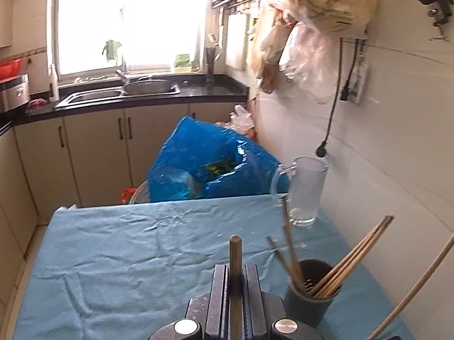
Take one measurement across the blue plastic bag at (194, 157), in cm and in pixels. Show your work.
Actual span: about 39.6 cm
Edges: (154, 160), (270, 153)
Span in the image = sqrt((270 - 154)^2 + (160 - 153)^2) = 116 px
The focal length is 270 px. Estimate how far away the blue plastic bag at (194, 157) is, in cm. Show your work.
Distance from the camera = focal length * actual span / span in the image = 270 * 39.6 / 116 = 92.2 cm
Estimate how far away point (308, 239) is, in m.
0.614
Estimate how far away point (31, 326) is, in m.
0.338
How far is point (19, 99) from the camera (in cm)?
112.5
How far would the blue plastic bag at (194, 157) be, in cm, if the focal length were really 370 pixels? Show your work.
Distance from the camera = focal length * actual span / span in the image = 370 * 39.6 / 116 = 126.3 cm
